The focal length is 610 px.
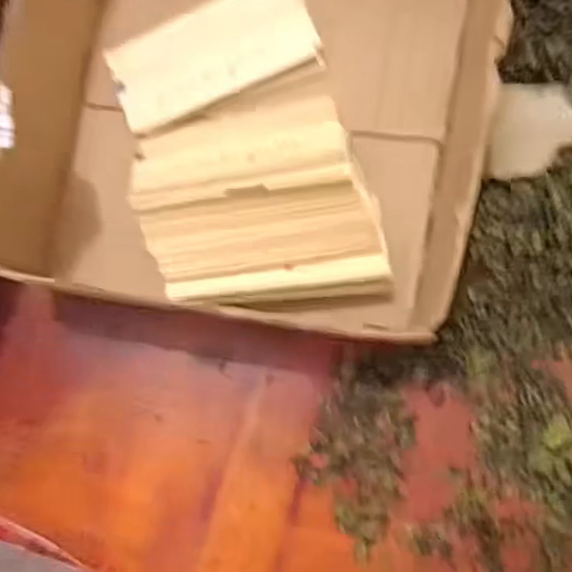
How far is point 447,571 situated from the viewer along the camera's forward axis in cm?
31.8

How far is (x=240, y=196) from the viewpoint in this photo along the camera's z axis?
0.314 meters

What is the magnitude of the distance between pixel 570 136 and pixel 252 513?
0.815 feet

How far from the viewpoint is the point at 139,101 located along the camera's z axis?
13.57 inches

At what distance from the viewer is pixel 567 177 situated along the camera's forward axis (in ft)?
0.993

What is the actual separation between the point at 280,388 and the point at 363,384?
0.147ft

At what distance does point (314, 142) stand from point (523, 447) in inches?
7.54

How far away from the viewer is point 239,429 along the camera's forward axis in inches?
13.28

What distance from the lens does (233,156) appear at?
32.3 centimetres

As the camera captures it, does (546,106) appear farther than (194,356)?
No

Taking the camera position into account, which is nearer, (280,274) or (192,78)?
(280,274)

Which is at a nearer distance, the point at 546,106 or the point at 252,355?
the point at 546,106

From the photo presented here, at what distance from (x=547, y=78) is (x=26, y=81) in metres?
0.272

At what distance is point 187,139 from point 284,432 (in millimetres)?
169

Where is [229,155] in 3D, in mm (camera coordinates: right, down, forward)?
(-30, -68, 324)

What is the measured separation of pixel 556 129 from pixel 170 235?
0.192 metres

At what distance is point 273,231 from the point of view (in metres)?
0.311

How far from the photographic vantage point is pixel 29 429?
0.341m

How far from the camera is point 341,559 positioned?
32.2 centimetres

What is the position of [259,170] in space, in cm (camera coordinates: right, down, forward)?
(-1.4, -5.9, 31.7)

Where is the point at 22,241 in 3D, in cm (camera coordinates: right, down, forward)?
(-14.9, -2.5, 33.8)
